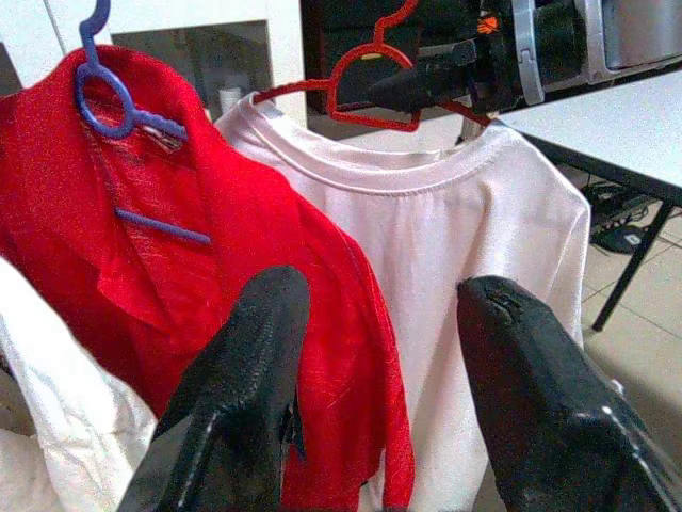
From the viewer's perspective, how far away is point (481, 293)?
0.089 meters

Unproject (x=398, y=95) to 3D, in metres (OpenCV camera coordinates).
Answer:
(0.036, -0.112, 0.298)

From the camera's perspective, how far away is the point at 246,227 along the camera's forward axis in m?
0.244

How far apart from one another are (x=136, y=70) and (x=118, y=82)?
0.015m

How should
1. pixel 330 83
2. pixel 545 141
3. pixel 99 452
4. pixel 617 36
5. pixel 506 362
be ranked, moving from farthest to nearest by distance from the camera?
pixel 545 141, pixel 330 83, pixel 617 36, pixel 99 452, pixel 506 362

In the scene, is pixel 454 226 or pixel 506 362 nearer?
pixel 506 362

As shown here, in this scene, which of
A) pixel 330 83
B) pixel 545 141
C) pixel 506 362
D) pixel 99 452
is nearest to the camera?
pixel 506 362

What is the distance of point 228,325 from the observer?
0.243 ft

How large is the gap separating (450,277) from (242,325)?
1.005ft

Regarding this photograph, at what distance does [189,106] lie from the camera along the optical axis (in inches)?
9.31

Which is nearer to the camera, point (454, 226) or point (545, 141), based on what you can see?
point (454, 226)

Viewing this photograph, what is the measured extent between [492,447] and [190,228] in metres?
0.252

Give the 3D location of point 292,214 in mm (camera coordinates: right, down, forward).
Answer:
(-31, -25, 253)

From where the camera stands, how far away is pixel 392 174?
349mm

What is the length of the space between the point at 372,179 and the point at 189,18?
0.473m

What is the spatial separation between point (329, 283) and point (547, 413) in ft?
0.751

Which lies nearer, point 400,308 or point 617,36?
point 617,36

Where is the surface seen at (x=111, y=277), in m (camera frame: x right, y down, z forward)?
(-0.157, 0.013, 0.289)

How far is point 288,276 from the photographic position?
90 millimetres

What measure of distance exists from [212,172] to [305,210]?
0.056 m

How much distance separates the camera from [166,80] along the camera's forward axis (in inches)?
9.47

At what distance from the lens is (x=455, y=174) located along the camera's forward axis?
0.330 meters

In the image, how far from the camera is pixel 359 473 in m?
0.380
